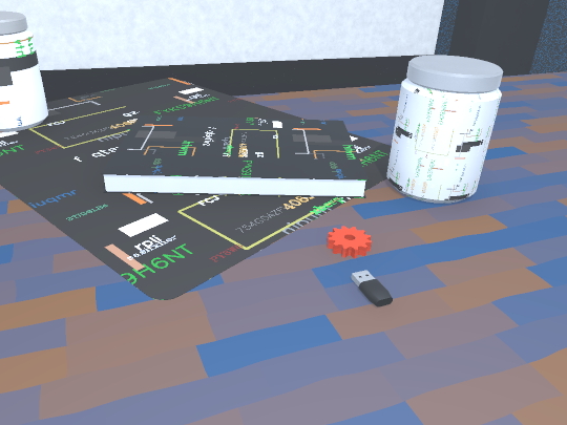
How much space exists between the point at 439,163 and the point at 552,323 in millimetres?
160

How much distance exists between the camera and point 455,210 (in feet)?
1.424

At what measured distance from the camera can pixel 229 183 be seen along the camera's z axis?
0.435 meters

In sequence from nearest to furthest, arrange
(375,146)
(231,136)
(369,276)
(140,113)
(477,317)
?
(477,317)
(369,276)
(231,136)
(375,146)
(140,113)

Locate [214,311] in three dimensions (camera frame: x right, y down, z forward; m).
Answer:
(-0.043, 0.061, 0.304)

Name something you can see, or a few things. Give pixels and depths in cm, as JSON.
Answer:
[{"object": "jar", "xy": [443, 127], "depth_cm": 40.5}, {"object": "book", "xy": [236, 158], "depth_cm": 46.4}, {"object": "gear", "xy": [349, 241], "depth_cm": 36.6}]

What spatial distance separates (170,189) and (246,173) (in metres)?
0.068

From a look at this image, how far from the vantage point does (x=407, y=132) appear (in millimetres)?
426

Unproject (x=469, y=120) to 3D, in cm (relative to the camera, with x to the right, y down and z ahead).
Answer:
(14.9, -7.4, 40.1)

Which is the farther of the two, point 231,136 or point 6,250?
point 231,136

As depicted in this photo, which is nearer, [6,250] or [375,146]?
[6,250]

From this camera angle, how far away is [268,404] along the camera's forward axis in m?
0.245

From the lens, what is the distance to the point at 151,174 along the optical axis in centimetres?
42.7

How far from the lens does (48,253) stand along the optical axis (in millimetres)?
350

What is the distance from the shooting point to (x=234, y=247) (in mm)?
367

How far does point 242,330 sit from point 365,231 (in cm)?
14.9

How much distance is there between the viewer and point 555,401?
0.256 metres

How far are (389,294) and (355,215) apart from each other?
11.3cm
